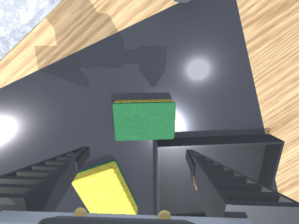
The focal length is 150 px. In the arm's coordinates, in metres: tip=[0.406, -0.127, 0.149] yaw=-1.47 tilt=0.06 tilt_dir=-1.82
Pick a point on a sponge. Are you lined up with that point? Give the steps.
Sponge: at (144, 119)
Going straight down, the gripper lands at: (139, 120)
Gap right in the picture ≈ 0.006 m
Gap up in the picture ≈ 0.001 m
Picture right, in the arm's axes = (cos(yaw), sin(yaw)) = (cos(-1.47), sin(-1.47)) = (0.101, -0.995)
Picture up, in the arm's axes = (-sin(yaw), cos(yaw)) = (0.995, 0.101)
Move = gap right × picture right + gap up × picture up = 0.006 × (0.101, -0.995) + 0.001 × (0.995, 0.101) = (0.002, -0.006) m
New position = tip + move = (0.406, -0.127) + (0.002, -0.006) = (0.408, -0.133) m
Length of the move = √(0.002² + (-0.006)²) = 0.006 m
Lined up (within 0.02 m)? 0.006 < 0.02, so yes
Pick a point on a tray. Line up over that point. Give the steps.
Tray: at (234, 157)
Going straight down, the gripper lands at: (139, 120)
Gap right in the picture ≈ 0.170 m
Gap up in the picture ≈ -0.078 m
Picture right, in the arm's axes = (cos(yaw), sin(yaw)) = (cos(-1.47), sin(-1.47)) = (0.101, -0.995)
Picture up, in the arm's axes = (-sin(yaw), cos(yaw)) = (0.995, 0.101)
Move = gap right × picture right + gap up × picture up = 0.170 × (0.101, -0.995) + (-0.078) × (0.995, 0.101) = (-0.060, -0.177) m
New position = tip + move = (0.406, -0.127) + (-0.060, -0.177) = (0.346, -0.304) m
Length of the move = √((-0.060)² + (-0.177)²) = 0.187 m
Already lined up (within 0.02 m)? 0.187 ≥ 0.02, so no
